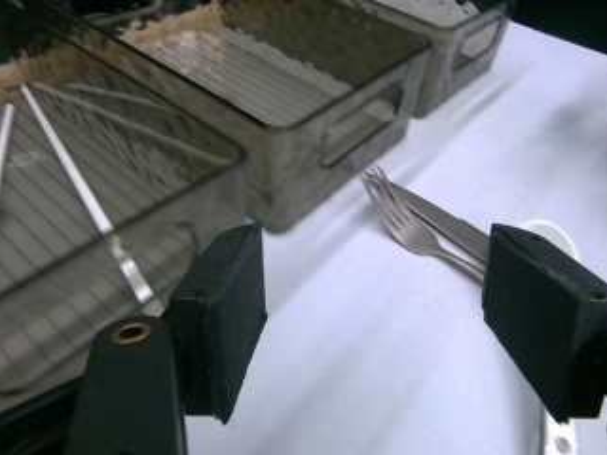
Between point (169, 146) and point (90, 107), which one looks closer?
point (169, 146)

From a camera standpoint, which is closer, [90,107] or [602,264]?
[602,264]

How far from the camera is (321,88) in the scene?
365 millimetres

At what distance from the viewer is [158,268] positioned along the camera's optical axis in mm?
175

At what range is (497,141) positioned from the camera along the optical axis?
33.2 cm

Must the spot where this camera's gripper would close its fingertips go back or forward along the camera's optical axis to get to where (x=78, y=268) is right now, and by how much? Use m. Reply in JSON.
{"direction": "forward", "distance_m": 0.032}

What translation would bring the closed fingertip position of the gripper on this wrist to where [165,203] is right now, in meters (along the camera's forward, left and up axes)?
(0.047, 0.071, 0.016)

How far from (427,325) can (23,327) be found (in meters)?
0.174

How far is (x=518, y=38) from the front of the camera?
1.530 ft

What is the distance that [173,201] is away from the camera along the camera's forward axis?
0.525 ft

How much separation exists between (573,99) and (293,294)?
35.4 cm

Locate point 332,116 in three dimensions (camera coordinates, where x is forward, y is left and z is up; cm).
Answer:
(21.7, -1.6, 5.8)

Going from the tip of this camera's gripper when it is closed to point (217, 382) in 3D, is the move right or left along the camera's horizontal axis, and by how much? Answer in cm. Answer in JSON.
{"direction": "left", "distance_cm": 3.5}

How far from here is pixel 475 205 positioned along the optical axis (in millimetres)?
278

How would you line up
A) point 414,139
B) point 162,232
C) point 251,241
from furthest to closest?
1. point 414,139
2. point 162,232
3. point 251,241

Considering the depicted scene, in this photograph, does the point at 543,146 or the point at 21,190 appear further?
the point at 543,146

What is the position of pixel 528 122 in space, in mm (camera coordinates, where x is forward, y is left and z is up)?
(353, -202, 95)

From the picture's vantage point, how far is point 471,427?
0.180 meters

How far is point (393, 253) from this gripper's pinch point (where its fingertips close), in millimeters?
139

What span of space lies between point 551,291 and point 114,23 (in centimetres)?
40.7

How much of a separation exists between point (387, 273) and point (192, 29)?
33.0cm

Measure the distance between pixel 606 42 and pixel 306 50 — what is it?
0.440 metres

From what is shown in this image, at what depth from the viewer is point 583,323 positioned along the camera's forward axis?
66 millimetres

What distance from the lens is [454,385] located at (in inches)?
7.60

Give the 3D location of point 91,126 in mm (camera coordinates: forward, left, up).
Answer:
(289, 142, 68)

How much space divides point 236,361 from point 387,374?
0.137 metres

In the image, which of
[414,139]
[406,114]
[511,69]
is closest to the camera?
[406,114]
